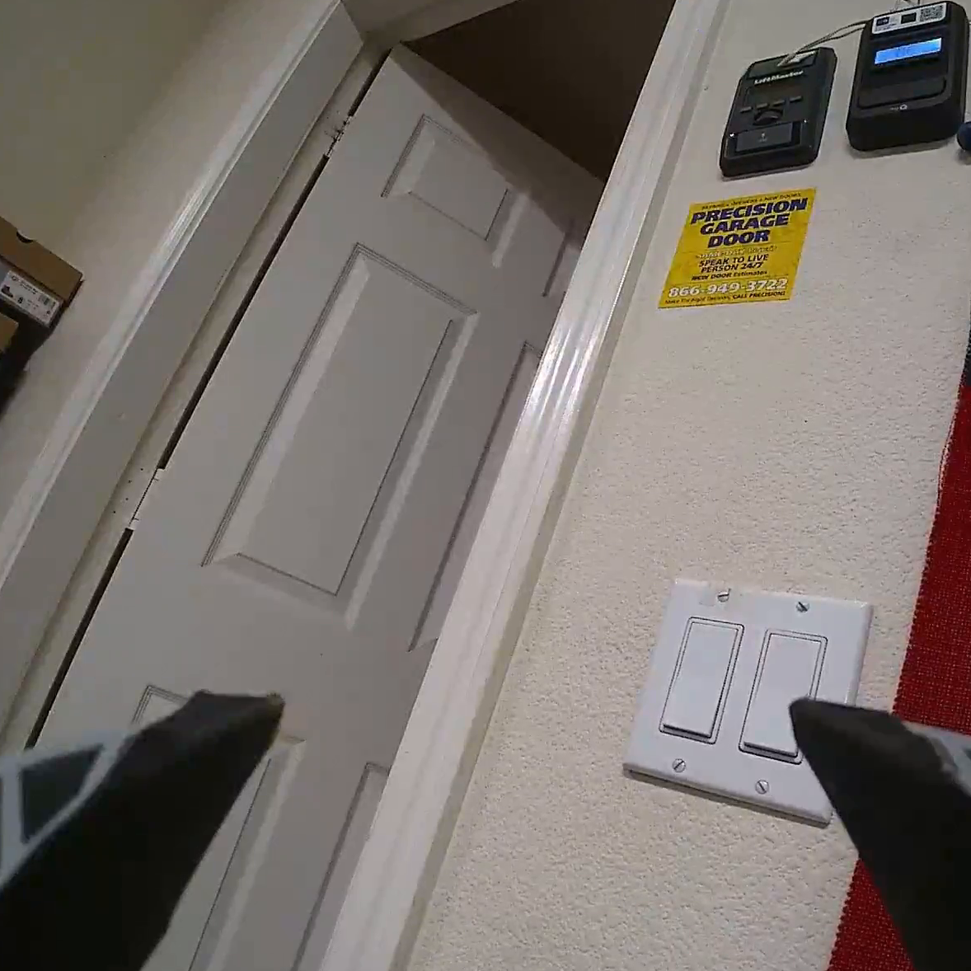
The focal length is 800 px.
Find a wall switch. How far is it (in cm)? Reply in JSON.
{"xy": [738, 649], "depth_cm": 42.8}
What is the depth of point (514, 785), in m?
0.47
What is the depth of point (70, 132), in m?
1.53
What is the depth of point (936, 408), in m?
0.44
